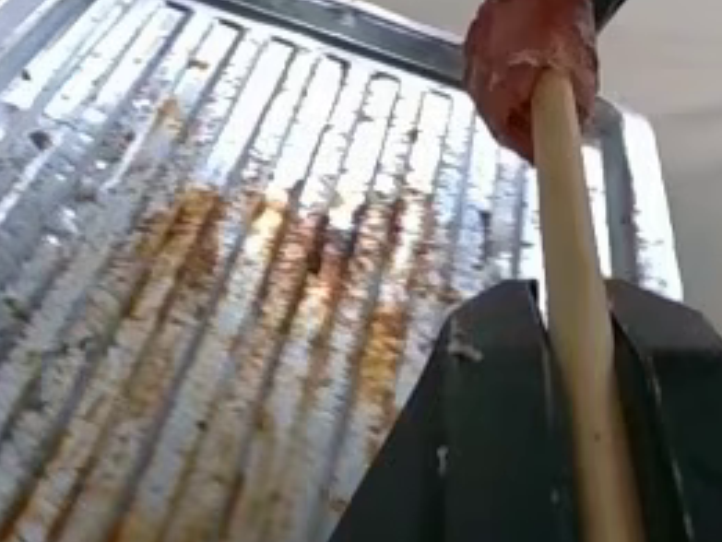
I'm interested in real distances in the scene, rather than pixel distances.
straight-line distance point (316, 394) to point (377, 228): 5 cm
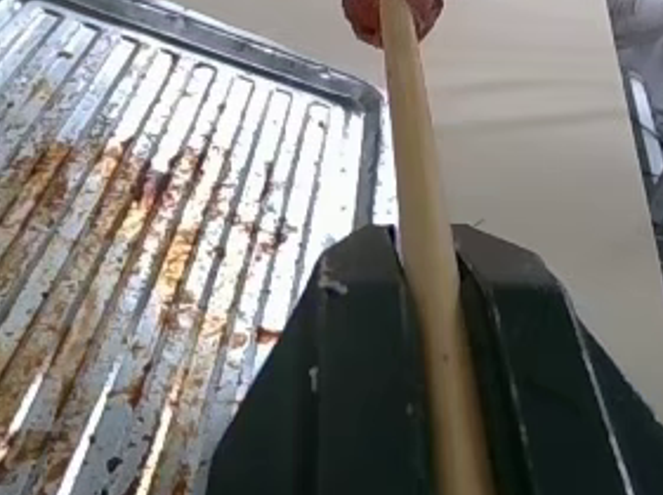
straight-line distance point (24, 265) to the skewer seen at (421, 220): 14 cm
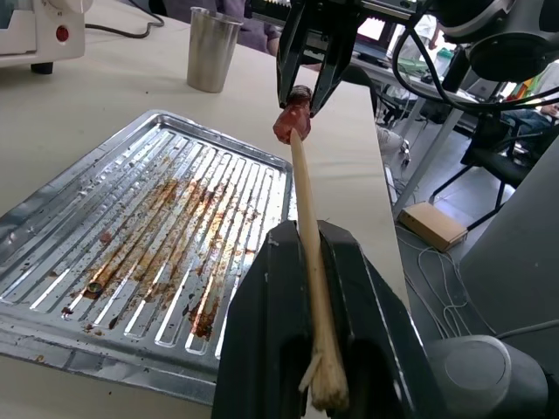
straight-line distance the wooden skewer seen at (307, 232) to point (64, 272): 13 cm
